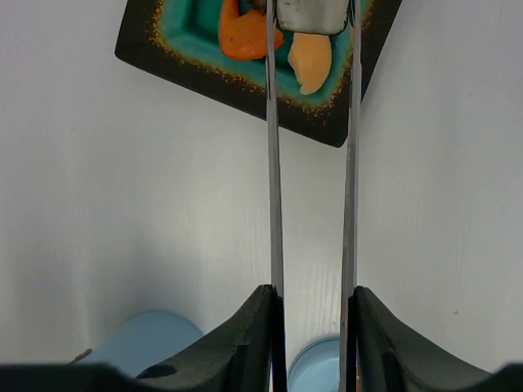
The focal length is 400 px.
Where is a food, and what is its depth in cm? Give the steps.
Pixel: (309, 57)
Edge pixels: (290, 63), (331, 63)
Size in the image = 331 − 290 = 41 px
Physical size ≈ 3.4 cm
Depth = focal length × physical size ÷ size in the image = 400 × 3.4 ÷ 41 = 33.2 cm
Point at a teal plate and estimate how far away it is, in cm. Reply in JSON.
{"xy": [168, 30], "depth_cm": 33.1}
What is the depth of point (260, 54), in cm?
31.9
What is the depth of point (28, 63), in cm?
35.1
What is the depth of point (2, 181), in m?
0.373
